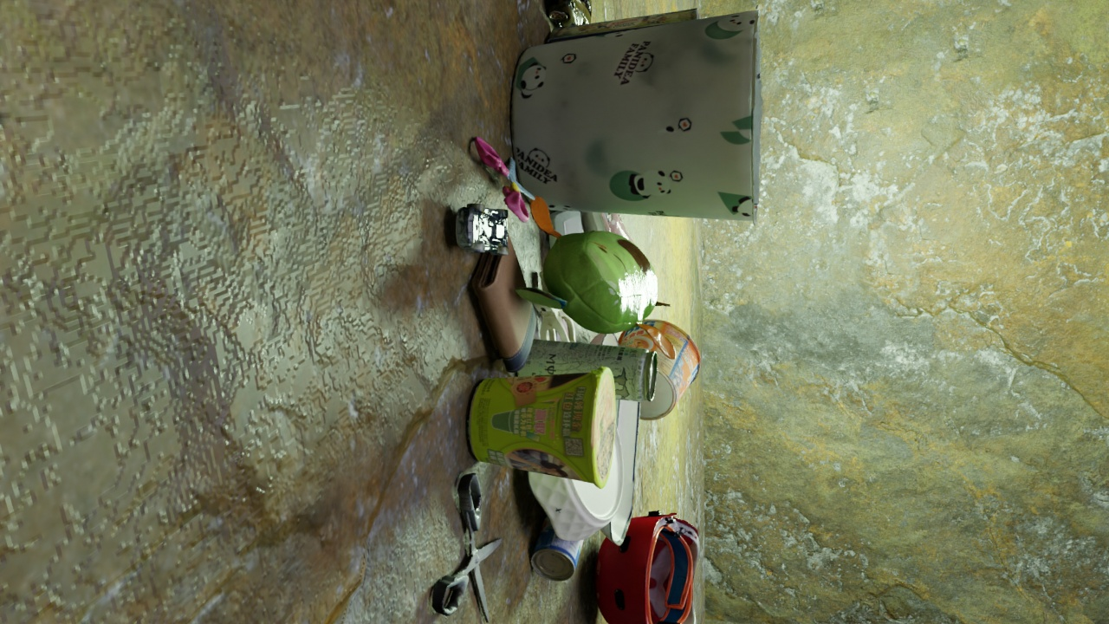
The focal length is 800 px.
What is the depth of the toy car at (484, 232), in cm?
70.8
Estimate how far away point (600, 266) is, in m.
0.803
